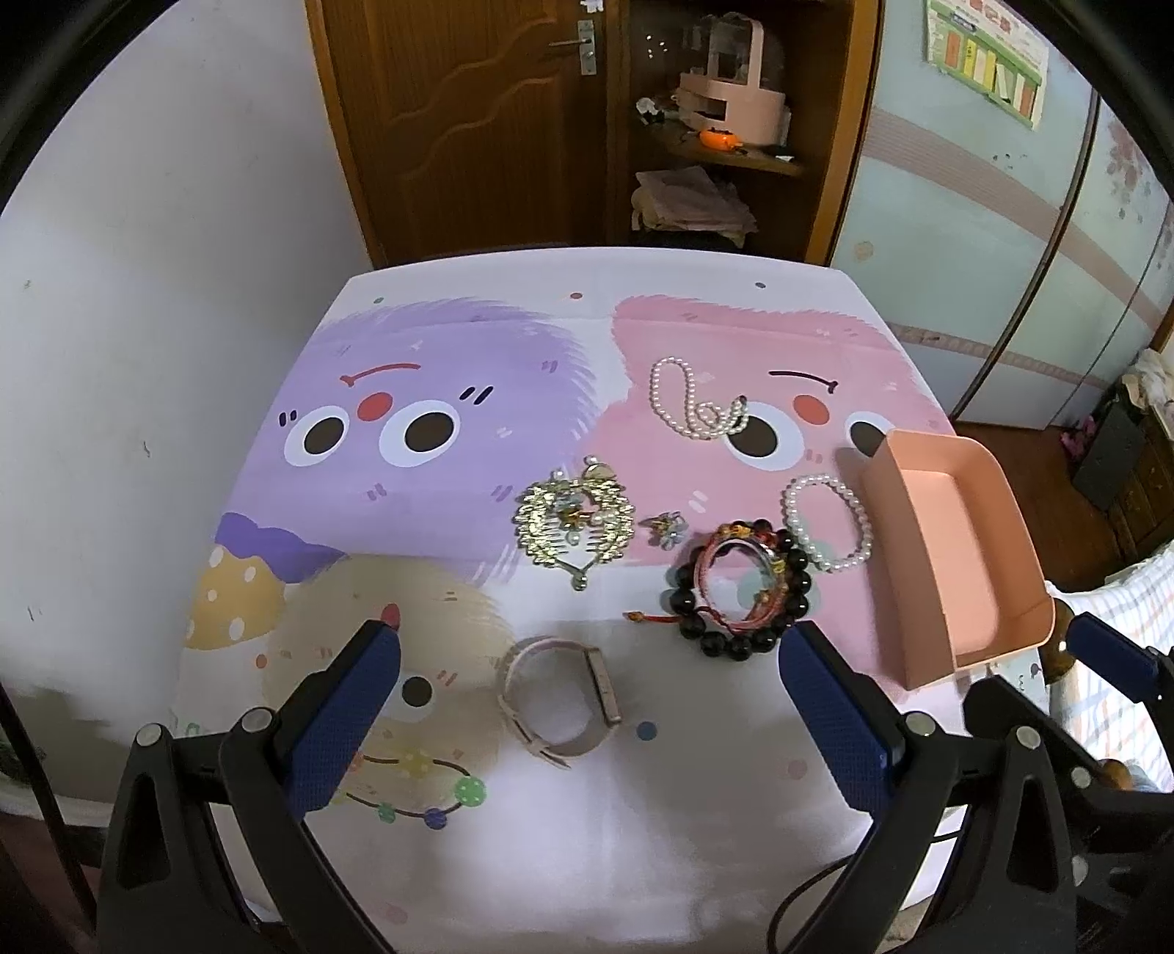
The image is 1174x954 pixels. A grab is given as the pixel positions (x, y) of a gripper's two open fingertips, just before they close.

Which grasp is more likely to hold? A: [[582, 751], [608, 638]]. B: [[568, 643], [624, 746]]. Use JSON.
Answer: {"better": "B", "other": "slips"}

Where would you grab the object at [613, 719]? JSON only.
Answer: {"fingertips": [[577, 696], [630, 682]]}

